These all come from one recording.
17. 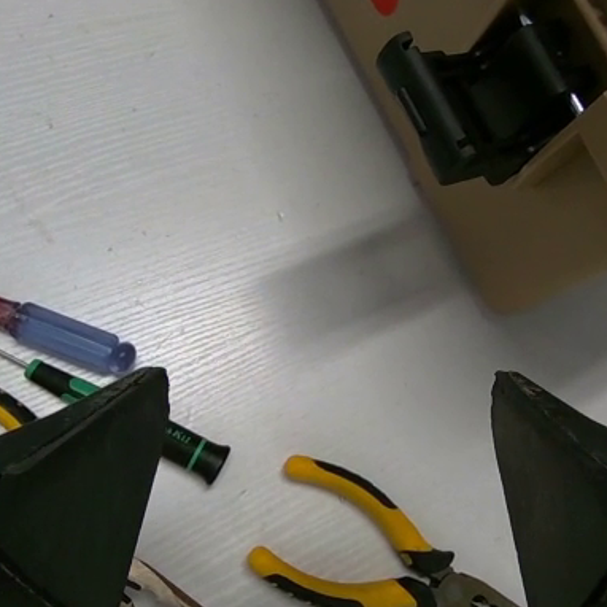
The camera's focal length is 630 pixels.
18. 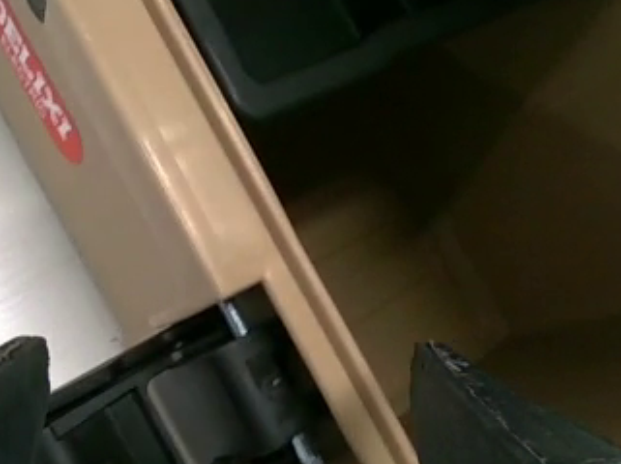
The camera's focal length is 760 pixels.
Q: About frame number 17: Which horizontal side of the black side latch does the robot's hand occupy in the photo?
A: left
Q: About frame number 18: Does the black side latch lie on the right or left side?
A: left
